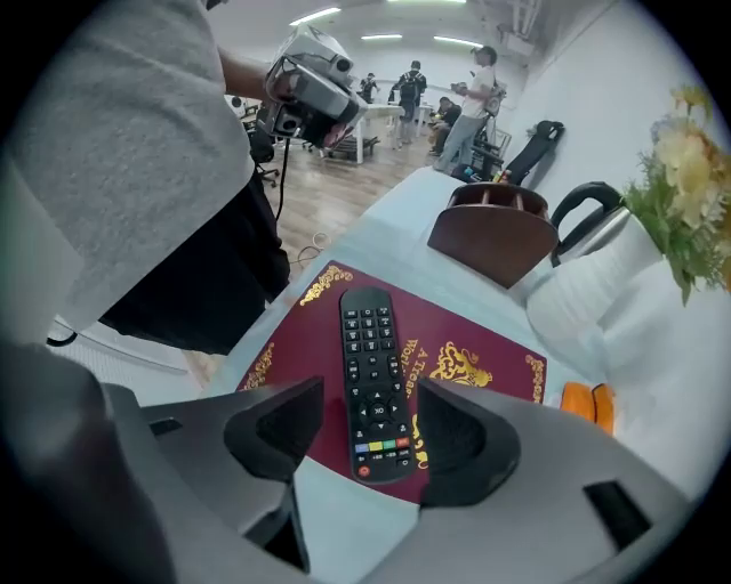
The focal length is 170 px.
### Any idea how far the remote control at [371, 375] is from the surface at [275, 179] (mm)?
2643 mm

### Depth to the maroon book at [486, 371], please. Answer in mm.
133 mm

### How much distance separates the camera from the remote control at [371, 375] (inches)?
4.7 in

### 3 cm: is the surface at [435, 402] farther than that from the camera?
yes

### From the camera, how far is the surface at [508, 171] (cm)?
94.3 cm

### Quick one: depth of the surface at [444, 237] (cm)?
24.1 cm

